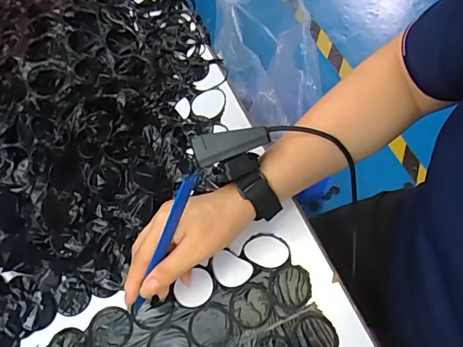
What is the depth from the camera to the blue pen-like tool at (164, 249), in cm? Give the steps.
Edge pixels: (193, 173), (136, 311)
Physical size parallel to the image plane: about 13.0 cm
Apparent size = sqrt((193 - 136)^2 + (311 - 173)^2) = 149 px
Focal length: about 420 px
Distance from the camera = focal length * physical size / apparent size = 420 * 13.0 / 149 = 36.6 cm
